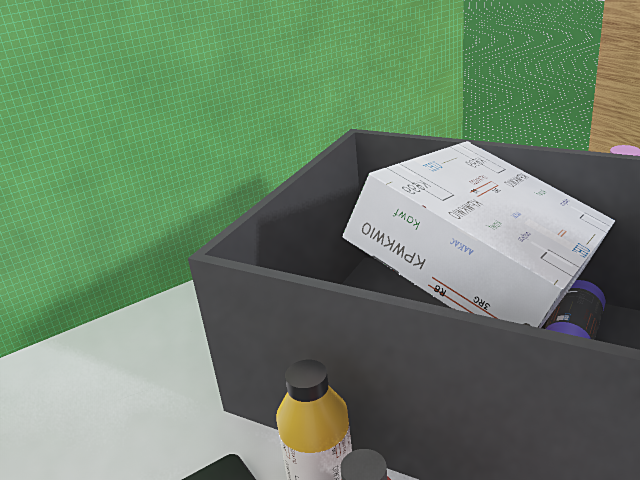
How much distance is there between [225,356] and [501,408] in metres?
0.244

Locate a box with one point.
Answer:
[477, 233]

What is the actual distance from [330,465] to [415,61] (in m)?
0.665

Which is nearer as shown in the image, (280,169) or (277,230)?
(277,230)

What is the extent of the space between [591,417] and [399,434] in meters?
0.153

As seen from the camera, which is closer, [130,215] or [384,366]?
[384,366]

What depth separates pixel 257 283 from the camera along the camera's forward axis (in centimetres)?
51.1

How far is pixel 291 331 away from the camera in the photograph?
0.519 metres

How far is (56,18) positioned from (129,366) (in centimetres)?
37.2

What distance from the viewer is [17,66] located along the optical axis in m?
0.682

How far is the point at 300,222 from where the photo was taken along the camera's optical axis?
67.2 centimetres

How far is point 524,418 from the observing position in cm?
44.6

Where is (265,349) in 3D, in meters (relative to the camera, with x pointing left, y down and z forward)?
(0.045, 0.091, 0.546)

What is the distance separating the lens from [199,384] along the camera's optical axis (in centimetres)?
65.8

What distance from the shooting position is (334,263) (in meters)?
0.757

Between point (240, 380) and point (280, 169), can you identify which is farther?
point (280, 169)

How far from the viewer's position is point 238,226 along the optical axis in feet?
1.893

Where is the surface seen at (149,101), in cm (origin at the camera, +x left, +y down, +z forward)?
(20.0, -16.3, 77.3)
